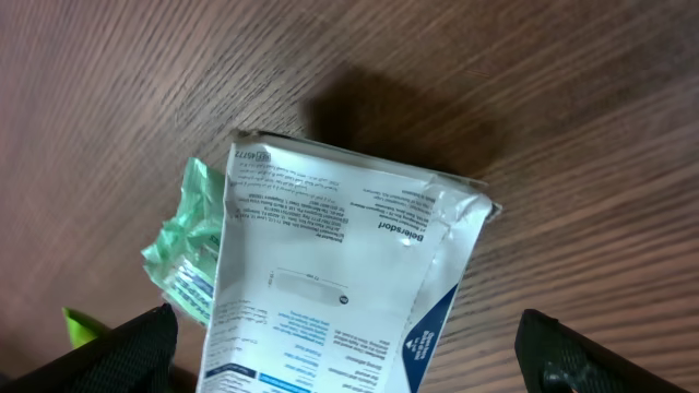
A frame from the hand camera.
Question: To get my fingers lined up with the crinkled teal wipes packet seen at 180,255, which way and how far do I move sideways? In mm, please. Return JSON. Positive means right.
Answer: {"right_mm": -67}

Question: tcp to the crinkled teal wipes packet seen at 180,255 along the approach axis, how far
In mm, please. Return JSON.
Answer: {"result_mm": 48}

